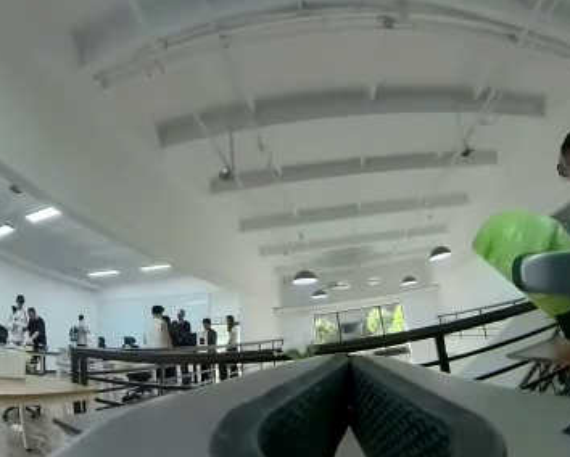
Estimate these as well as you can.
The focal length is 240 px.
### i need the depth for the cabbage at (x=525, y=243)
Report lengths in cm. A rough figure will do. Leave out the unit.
11

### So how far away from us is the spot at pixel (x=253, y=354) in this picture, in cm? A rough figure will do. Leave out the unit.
145

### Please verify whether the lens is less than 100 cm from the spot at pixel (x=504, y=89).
no

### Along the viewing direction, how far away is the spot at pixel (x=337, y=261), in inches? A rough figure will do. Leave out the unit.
279

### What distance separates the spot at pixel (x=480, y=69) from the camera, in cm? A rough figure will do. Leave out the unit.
199

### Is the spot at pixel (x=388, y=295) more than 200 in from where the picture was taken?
yes

